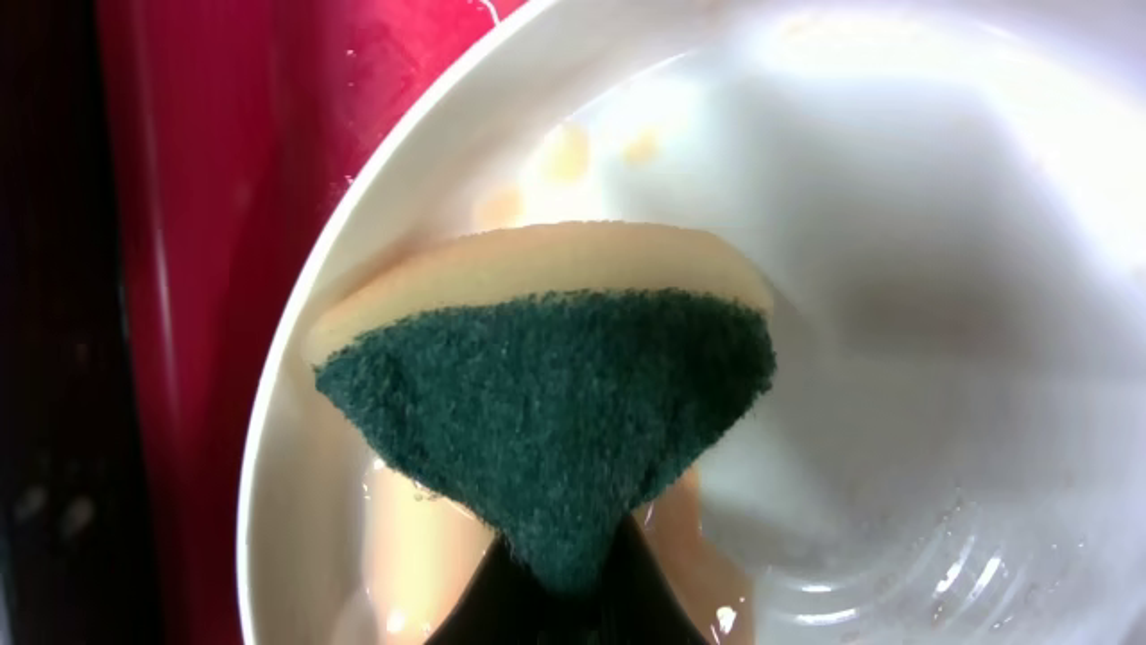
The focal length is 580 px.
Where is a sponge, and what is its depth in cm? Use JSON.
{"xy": [547, 359], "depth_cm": 7.2}
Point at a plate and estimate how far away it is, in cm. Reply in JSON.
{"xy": [901, 144], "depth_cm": 8.8}
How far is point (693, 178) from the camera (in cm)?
9.0
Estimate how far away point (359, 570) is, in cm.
10.1
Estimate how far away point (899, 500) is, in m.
0.11
